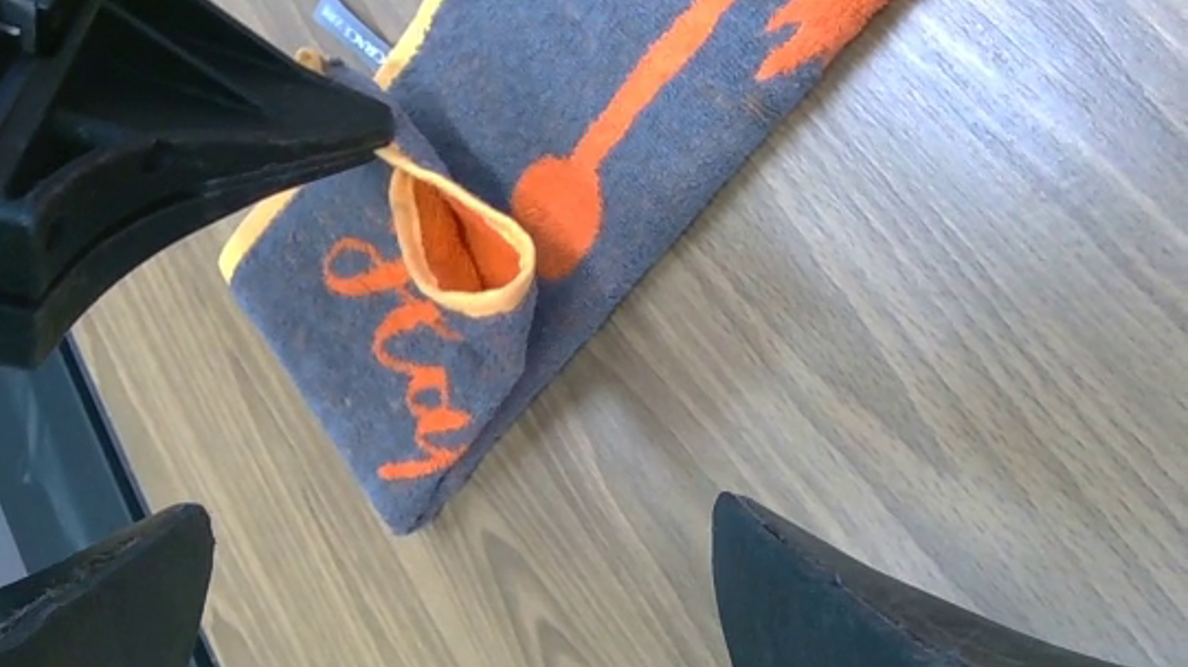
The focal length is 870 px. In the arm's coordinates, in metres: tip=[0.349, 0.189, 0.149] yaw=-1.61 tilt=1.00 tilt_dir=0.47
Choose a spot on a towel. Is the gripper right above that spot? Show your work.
Towel: at (613, 34)
Spot straight below the gripper: (730, 457)
Error right in the image: about -0.030 m
Error up in the image: about 0.121 m
Image right, in the arm's axes = (cos(yaw), sin(yaw)) = (cos(-1.61), sin(-1.61)) = (-0.039, -0.999)
Image up, in the arm's axes = (-sin(yaw), cos(yaw)) = (0.999, -0.039)
Move = error right * image right + error up * image up = -0.030 * (-0.039, -0.999) + 0.121 * (0.999, -0.039) = (0.122, 0.025) m
New position = tip + move = (0.349, 0.189) + (0.122, 0.025) = (0.471, 0.214) m
Length of the move = sqrt(0.122^2 + 0.025^2) = 0.125 m
Lined up (within 0.02 m)? 0.125 >= 0.02, so no
